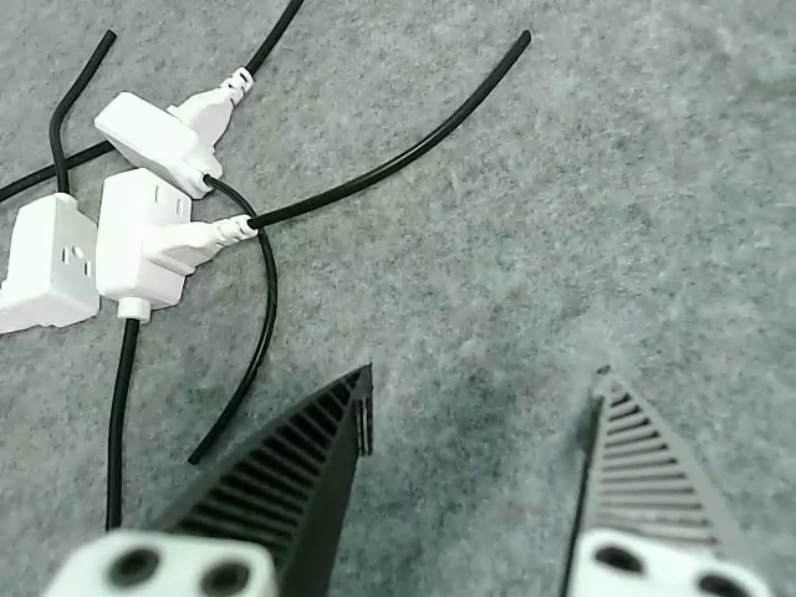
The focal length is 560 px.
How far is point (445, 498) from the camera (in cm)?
15.5
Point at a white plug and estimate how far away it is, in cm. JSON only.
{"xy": [47, 289], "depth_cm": 20.9}
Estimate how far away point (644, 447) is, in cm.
9.7
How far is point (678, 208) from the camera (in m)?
0.163
